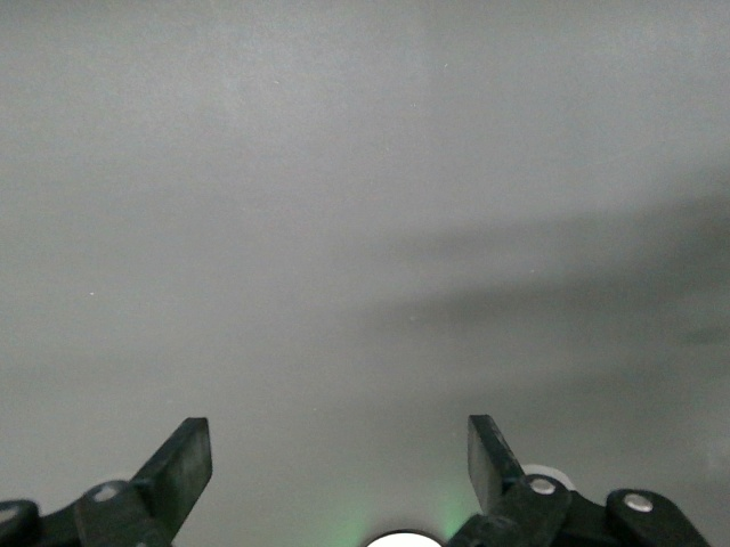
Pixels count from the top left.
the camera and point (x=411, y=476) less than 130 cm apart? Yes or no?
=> Yes
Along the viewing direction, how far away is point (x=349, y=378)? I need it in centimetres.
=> Approx. 57.7 cm
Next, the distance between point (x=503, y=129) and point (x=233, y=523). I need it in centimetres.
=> Approx. 65.2 cm
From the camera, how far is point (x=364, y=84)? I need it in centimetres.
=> Approx. 47.5 cm
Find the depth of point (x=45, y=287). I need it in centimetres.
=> Approx. 54.0 cm
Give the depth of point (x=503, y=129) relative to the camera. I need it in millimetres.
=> Approx. 488 mm
